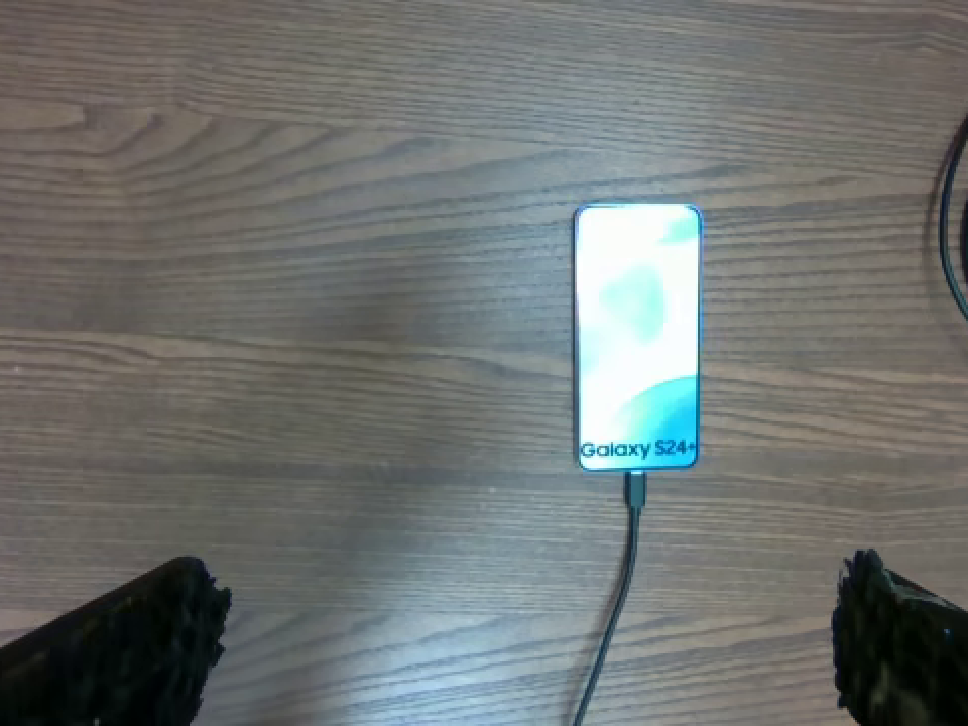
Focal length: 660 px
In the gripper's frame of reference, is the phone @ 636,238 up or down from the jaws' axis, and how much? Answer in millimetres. down by 31 millimetres
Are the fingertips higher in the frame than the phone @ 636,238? no
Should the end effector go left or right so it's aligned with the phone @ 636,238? right
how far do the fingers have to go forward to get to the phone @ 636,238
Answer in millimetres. 307 millimetres
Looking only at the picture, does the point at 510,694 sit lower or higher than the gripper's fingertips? lower
